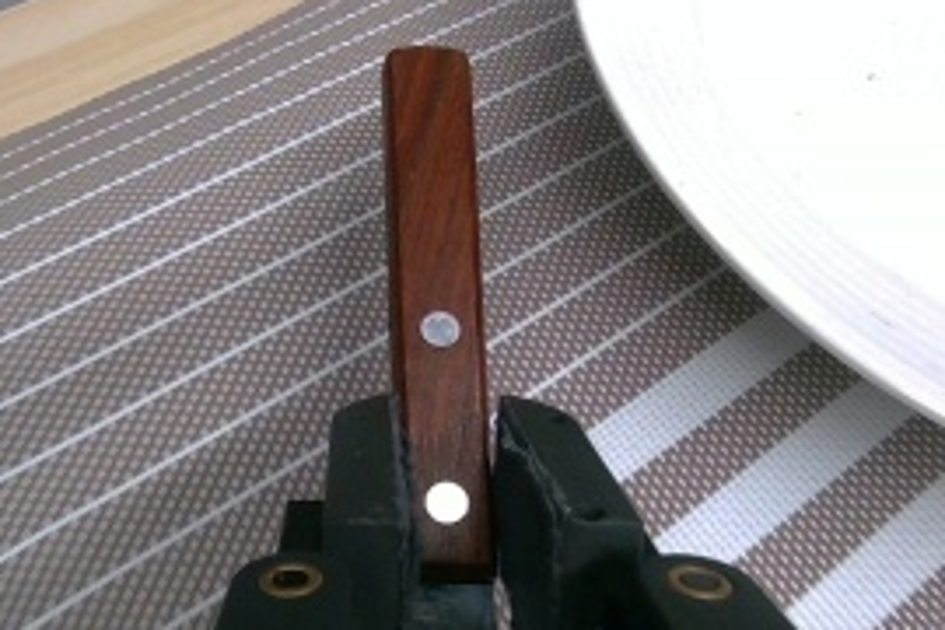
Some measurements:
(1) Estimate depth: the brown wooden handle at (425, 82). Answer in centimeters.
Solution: ~11.2 centimeters.
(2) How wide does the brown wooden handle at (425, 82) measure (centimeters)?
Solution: ~1.2 centimeters.
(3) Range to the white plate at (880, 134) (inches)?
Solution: ~6.6 inches.
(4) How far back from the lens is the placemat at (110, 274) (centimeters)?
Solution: ~15.1 centimeters.
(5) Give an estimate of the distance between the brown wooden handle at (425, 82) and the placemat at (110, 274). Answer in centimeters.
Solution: ~7.5 centimeters.
